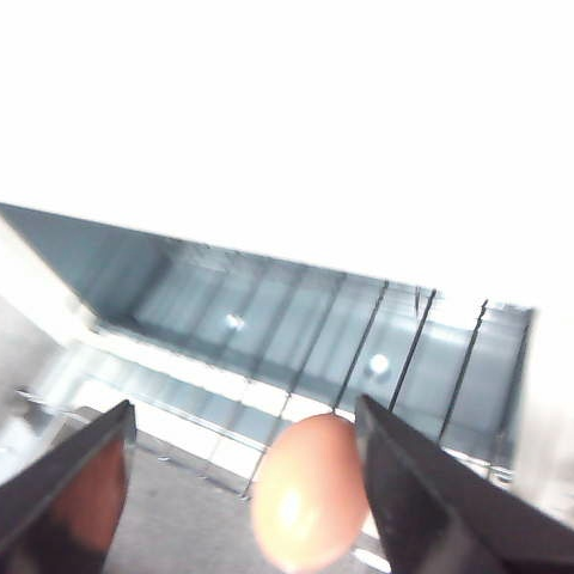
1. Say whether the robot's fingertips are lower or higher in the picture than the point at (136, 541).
higher
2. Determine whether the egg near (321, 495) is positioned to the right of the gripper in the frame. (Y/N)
Y
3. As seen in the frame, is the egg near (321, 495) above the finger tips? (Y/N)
N
